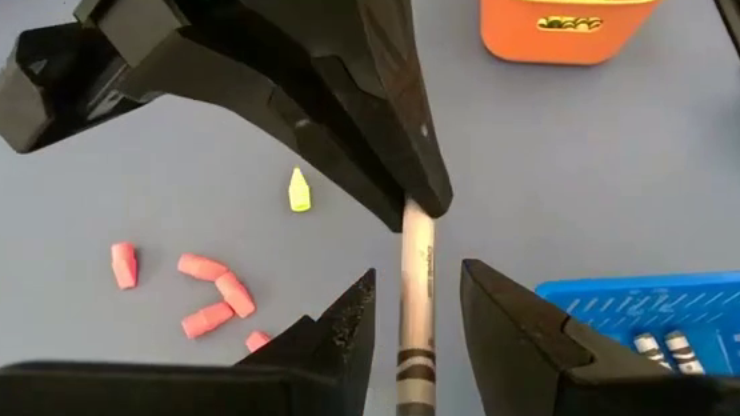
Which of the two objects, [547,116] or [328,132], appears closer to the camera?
[328,132]

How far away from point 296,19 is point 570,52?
0.747ft

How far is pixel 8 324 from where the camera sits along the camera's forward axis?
0.242 m

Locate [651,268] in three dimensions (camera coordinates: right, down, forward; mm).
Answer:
(147, 32, 225)

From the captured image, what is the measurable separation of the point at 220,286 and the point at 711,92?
0.312 metres

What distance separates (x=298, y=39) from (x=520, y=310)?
0.070m

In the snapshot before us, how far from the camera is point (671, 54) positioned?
27.6cm

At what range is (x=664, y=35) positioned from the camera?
0.282 m

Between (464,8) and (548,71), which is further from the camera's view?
(464,8)

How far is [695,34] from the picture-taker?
11.06 inches

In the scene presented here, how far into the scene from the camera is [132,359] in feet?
0.748

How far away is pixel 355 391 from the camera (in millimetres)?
70

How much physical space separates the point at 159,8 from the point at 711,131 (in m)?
0.295

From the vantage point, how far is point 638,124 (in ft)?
0.847

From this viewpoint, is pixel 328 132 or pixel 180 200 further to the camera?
pixel 180 200

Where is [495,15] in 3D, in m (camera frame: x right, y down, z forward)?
(0.073, -0.112, 0.250)

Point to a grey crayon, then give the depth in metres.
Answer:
(416,311), 0.098 metres

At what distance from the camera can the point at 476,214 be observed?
9.63 inches
